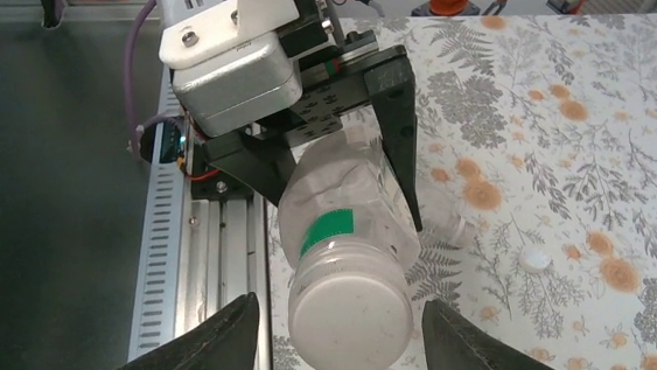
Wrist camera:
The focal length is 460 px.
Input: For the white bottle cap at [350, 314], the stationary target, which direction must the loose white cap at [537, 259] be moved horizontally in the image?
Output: left
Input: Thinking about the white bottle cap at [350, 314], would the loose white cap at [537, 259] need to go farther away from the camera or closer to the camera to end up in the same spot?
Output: closer
